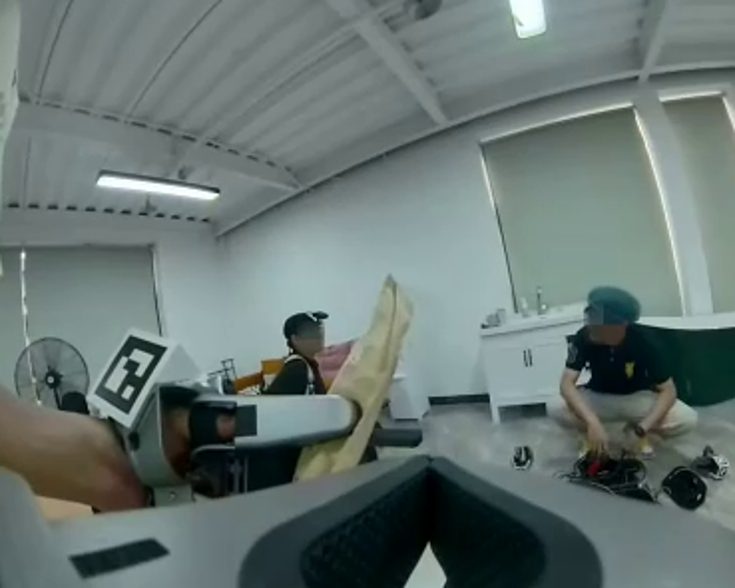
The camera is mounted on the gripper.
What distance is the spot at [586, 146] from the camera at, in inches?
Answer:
Somewhere near 87 inches.
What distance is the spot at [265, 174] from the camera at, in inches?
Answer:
Somewhere near 132 inches.
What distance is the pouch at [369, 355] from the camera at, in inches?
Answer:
Somewhere near 8 inches.
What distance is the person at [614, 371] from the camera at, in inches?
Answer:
Somewhere near 45 inches.
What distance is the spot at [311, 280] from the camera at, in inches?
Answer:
Somewhere near 152 inches.
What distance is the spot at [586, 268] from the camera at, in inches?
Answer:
Somewhere near 90 inches.
